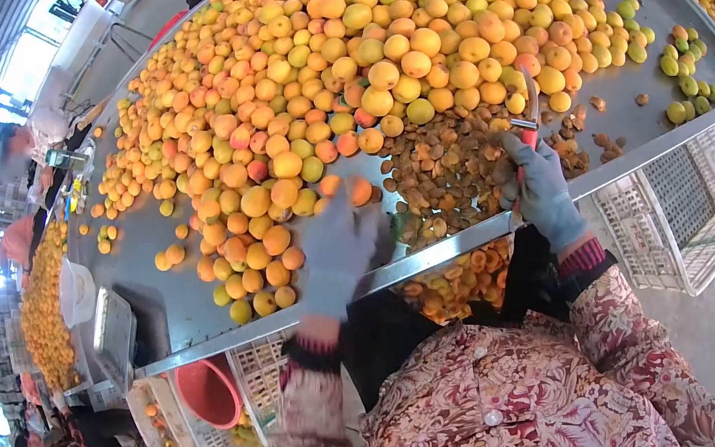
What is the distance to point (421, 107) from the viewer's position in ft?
1.377

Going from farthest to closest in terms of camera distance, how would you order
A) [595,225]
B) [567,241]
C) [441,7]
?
[595,225]
[441,7]
[567,241]

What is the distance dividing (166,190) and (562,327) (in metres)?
0.785

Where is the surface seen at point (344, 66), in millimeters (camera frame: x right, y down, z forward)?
(-27, -246, 432)

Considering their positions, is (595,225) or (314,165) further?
(595,225)

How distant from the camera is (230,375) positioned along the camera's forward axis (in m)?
0.650

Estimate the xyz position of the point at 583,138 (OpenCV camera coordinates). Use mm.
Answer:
(345, -141, 364)

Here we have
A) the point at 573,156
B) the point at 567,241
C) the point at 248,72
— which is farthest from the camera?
the point at 248,72

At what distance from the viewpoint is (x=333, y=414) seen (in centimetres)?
27.8

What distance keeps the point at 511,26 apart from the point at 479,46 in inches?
3.25

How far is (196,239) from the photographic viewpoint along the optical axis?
1.937 feet

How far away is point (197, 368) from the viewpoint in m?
0.710

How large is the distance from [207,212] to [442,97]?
40.9 centimetres

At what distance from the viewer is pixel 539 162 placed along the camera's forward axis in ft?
0.870

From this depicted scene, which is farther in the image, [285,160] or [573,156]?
[285,160]

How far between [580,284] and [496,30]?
367 mm

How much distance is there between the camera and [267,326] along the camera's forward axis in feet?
1.414

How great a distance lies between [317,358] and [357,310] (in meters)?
0.153

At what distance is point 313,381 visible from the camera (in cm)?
28.0

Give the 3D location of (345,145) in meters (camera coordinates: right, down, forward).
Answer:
(-0.019, -0.117, 0.449)

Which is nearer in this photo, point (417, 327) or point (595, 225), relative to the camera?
point (417, 327)

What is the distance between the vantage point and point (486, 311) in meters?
0.426

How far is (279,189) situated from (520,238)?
38.2cm
